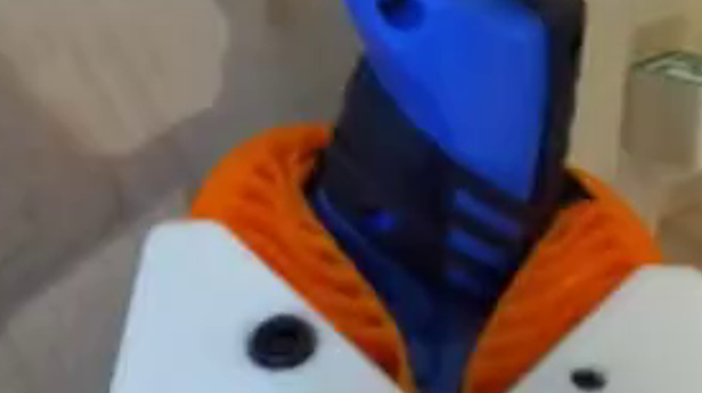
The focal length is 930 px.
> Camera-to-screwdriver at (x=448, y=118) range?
It's about 16.3 cm away.
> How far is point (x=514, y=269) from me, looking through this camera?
About 17.0 cm.
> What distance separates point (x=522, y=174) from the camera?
Depth: 16.6 cm.
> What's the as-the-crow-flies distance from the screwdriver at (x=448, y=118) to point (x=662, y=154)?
approx 16.5 cm
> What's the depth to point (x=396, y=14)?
I'd say 16.3 cm.
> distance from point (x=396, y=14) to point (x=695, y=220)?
Close to 22.8 cm.
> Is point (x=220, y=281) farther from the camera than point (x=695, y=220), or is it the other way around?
Point (x=695, y=220) is the more distant one.
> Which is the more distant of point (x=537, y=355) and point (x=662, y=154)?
Farther: point (x=662, y=154)
